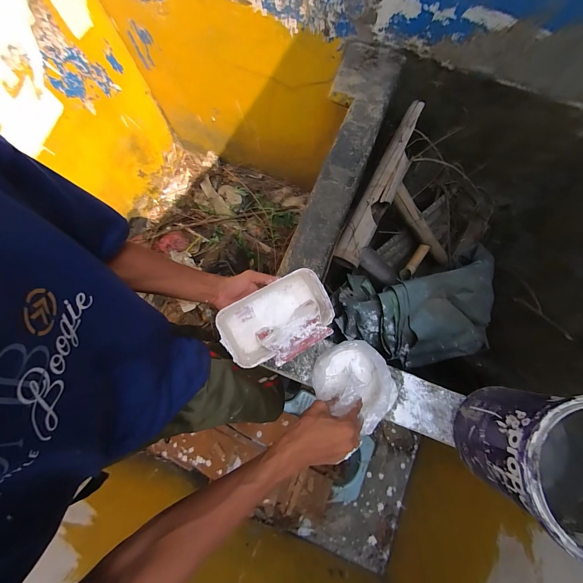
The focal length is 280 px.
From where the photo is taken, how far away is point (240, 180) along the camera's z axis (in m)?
1.498

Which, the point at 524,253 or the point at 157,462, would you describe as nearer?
the point at 524,253

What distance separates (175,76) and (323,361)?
4.154ft

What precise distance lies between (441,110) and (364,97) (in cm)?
27.4

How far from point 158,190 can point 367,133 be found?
123.5 centimetres

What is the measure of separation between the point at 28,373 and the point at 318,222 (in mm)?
532

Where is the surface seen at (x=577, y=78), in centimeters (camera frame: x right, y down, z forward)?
(64.5, -48.1, 63.5)

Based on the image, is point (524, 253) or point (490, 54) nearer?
point (490, 54)

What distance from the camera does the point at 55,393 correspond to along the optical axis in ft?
0.859

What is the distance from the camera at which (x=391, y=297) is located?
0.777 meters

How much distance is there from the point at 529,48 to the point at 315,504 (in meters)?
1.506

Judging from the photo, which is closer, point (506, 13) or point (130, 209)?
point (506, 13)

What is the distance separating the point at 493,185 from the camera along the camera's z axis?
977mm

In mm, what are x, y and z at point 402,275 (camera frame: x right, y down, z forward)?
(389, -57, 987)

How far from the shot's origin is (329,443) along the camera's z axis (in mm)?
391

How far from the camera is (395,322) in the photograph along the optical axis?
0.818 meters

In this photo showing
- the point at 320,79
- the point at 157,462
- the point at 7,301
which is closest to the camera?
the point at 7,301

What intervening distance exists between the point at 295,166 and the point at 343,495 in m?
1.450

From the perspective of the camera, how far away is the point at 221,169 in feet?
4.995

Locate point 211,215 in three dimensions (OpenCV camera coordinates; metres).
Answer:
(-0.398, -0.381, 1.403)

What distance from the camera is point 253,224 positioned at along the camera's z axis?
1.396 m

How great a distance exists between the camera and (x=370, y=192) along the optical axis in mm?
732

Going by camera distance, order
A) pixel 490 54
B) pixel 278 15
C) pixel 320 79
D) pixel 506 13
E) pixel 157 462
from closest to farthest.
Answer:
pixel 506 13 → pixel 490 54 → pixel 278 15 → pixel 320 79 → pixel 157 462
